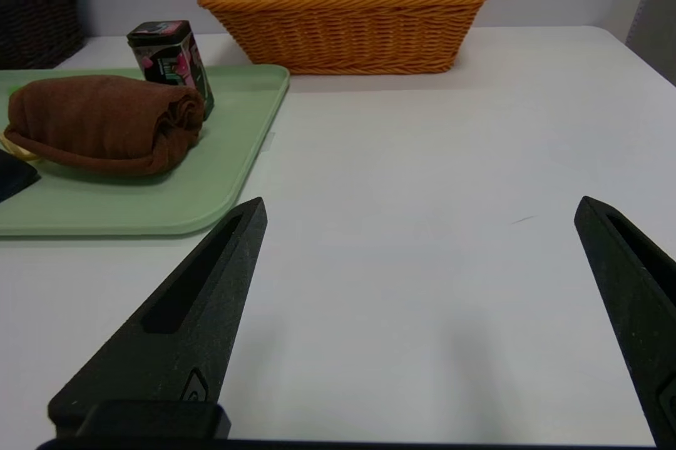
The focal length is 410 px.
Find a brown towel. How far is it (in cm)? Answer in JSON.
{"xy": [107, 124], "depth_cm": 27.9}
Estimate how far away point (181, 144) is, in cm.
31.8
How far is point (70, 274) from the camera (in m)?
0.242
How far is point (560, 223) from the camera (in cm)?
26.3
